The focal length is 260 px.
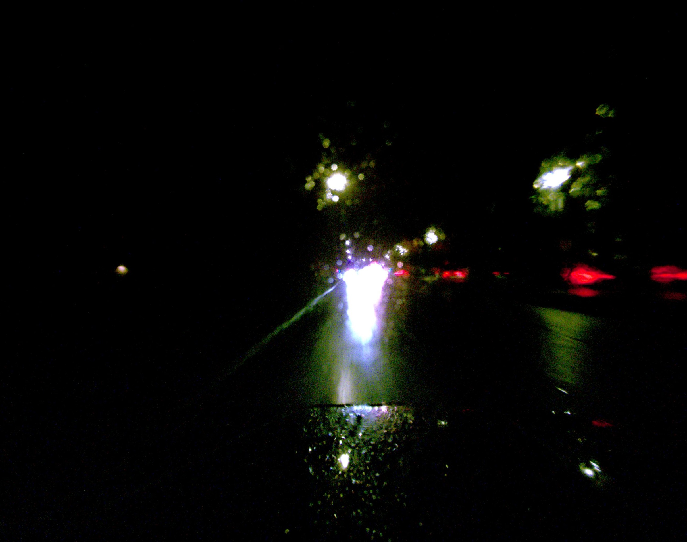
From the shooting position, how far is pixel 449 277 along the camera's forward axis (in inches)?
1337

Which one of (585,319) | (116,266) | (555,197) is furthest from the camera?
(555,197)

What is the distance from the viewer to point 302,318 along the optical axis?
31.7ft

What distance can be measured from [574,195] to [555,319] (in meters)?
36.8

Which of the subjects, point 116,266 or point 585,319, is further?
point 116,266

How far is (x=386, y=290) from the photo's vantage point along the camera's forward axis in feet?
68.2

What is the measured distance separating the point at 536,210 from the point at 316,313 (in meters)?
44.9

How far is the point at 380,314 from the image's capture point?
384 inches

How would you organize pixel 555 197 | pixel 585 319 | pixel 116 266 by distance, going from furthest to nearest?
pixel 555 197 → pixel 116 266 → pixel 585 319

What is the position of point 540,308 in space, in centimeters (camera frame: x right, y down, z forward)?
(730, 139, 923)

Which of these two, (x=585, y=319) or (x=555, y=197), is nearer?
(x=585, y=319)

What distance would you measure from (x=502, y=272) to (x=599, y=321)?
28278 mm

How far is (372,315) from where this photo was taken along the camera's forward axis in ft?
31.6

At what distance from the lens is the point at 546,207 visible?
37731 mm

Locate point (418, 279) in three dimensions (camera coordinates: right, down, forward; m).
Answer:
(9.18, 1.10, 31.17)

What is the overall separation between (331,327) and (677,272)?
908 centimetres

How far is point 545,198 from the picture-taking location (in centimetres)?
3789

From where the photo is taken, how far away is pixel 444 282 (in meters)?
23.4

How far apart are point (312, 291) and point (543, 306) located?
615 inches

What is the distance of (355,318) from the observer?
910 centimetres

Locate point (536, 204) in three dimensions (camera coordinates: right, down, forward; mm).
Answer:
(30795, -10611, 40025)

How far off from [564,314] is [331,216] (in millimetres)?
17527
